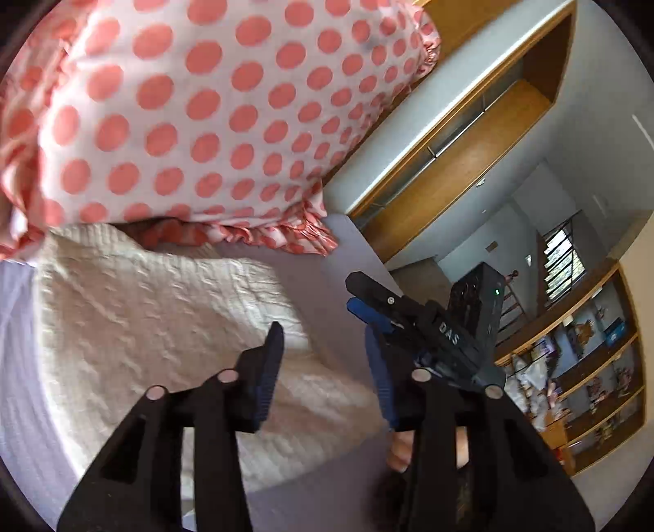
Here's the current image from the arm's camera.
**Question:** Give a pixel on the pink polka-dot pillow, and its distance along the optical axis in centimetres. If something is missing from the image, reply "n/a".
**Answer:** 196,107, 15.0 centimeters

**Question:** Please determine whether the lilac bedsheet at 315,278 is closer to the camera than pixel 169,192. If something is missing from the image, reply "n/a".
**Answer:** no

